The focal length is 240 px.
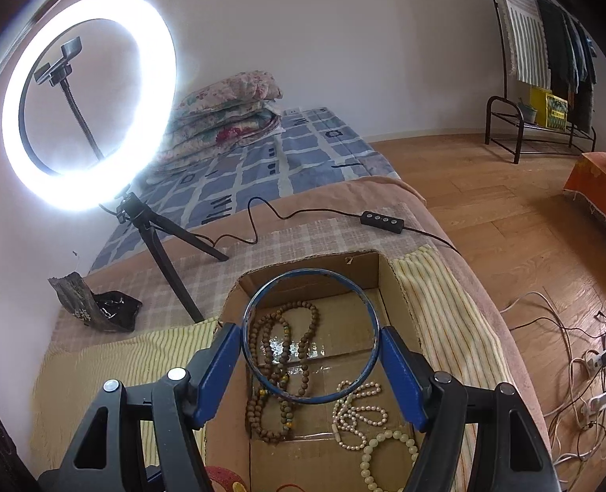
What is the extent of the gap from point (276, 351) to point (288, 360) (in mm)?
18

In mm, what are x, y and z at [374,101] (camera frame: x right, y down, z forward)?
(445, -926, 1297)

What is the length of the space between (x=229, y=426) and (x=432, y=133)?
1.869m

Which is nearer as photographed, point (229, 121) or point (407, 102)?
point (229, 121)

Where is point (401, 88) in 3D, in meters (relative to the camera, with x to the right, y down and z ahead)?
(0.617, -1.027, 1.227)

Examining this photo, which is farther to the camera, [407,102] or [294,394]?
[407,102]

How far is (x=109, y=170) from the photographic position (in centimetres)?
19.7

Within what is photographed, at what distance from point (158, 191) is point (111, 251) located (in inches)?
14.24

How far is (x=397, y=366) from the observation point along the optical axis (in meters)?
0.080

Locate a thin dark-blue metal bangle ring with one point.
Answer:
(310,270)

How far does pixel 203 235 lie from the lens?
18.30 inches

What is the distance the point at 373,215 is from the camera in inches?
14.43

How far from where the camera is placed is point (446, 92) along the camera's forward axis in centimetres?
120.2

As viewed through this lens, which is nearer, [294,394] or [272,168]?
[294,394]

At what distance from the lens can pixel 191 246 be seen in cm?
45.5

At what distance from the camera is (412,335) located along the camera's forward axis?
0.560ft

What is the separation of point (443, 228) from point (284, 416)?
0.818 metres

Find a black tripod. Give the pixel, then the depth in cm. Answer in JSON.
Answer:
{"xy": [148, 221], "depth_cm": 26.8}

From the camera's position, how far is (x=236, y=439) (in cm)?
16.1
